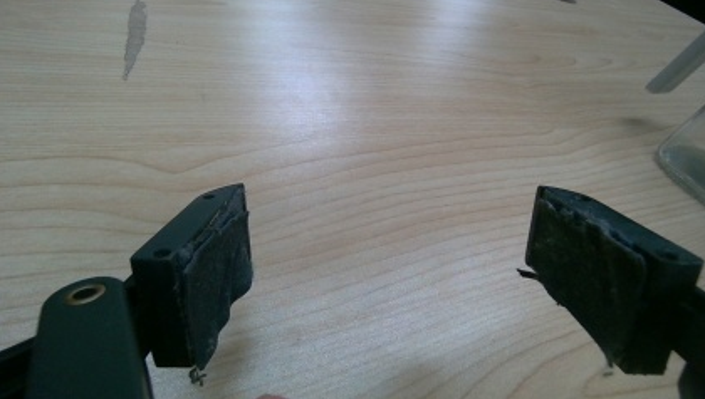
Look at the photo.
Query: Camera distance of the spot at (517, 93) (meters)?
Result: around 0.256 meters
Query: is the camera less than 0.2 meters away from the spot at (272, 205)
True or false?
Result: true
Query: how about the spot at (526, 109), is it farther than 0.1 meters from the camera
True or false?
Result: true
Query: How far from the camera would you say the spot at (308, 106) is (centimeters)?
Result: around 19.2 centimeters
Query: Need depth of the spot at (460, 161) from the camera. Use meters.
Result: around 0.189 meters
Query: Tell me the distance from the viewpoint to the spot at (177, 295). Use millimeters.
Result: around 64 millimeters
